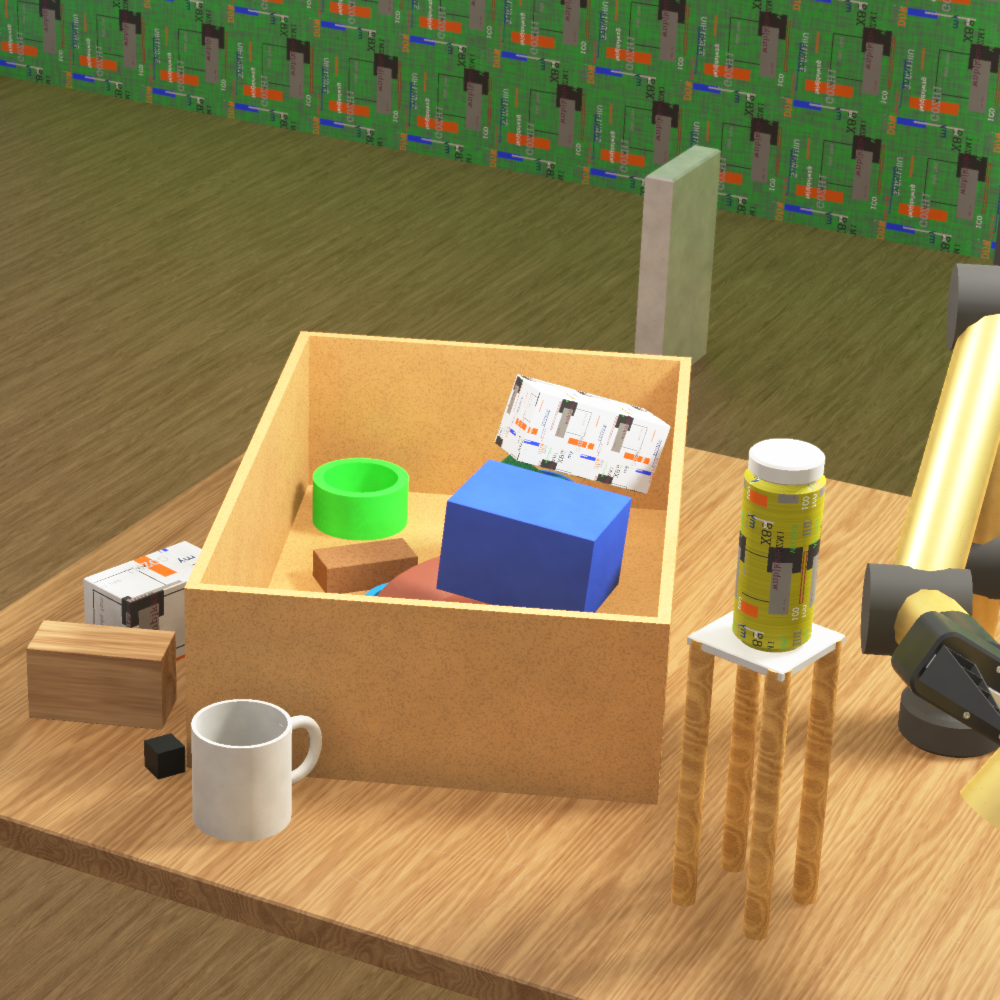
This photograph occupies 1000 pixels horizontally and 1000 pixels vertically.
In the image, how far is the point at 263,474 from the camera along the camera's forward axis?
2527 mm

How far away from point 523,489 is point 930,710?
15.93 inches

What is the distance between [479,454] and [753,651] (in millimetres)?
821

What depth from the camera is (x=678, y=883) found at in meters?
2.120

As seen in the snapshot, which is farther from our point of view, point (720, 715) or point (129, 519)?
point (129, 519)

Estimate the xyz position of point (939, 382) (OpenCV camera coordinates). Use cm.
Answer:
(81.6, -21.8, 501.5)

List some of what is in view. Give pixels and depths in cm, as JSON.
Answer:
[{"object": "cube", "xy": [164, 756], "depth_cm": 226.8}]

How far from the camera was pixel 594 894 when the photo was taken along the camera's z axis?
7.013 feet

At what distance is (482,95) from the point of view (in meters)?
6.066

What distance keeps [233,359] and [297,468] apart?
2.279m

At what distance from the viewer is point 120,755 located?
2.309 meters

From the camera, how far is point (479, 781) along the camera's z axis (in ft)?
7.458

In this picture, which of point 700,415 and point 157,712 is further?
point 700,415

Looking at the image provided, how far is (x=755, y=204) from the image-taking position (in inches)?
230.64

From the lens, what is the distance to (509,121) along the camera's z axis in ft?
19.879

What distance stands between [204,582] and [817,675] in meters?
0.532

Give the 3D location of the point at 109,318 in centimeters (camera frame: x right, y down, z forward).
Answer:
(-74.6, -34.7, 516.1)

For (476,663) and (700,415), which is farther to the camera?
(700,415)
